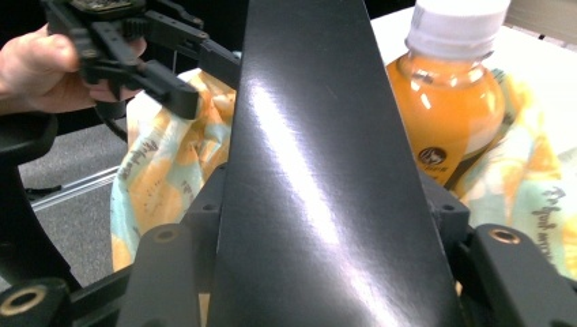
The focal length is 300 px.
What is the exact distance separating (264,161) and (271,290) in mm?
31

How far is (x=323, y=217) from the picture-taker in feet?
0.225

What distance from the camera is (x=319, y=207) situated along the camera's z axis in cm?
7.0

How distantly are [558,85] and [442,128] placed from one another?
1.061ft

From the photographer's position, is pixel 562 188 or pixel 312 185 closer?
pixel 312 185

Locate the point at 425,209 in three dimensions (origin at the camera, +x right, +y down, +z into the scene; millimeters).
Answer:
(33, 11, 70)

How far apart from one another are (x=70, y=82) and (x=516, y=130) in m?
0.311

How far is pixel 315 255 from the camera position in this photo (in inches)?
2.48

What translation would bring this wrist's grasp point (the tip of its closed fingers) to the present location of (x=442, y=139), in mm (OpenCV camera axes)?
(55, -16, 9)

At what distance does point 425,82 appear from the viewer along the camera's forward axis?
119 millimetres

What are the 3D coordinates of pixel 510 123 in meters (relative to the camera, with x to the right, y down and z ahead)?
(0.097, -0.017, 0.127)

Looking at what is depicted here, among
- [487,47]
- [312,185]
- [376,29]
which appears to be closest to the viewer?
[312,185]

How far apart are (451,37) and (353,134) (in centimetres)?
6.3

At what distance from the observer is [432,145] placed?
4.86 inches

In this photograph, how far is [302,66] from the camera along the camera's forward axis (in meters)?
0.094

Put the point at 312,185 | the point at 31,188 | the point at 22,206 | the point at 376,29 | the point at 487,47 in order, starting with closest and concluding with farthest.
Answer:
the point at 312,185
the point at 487,47
the point at 22,206
the point at 376,29
the point at 31,188

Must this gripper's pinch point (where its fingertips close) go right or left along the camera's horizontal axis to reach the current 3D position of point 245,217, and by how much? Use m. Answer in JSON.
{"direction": "left", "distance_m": 0.018}

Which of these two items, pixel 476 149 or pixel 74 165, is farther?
pixel 74 165

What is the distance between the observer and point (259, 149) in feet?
0.255

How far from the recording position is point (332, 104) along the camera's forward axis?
8.6 centimetres

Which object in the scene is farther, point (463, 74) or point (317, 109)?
point (463, 74)

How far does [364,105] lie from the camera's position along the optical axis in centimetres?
8.7

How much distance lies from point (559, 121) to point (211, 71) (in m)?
0.330

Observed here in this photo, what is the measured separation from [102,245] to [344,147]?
122.4cm

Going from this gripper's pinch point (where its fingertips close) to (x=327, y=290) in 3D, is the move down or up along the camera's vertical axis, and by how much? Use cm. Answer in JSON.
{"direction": "down", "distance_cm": 1.9}

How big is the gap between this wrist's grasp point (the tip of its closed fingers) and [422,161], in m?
0.053

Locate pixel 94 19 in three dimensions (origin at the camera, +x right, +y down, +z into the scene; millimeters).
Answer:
(-131, -96, 198)
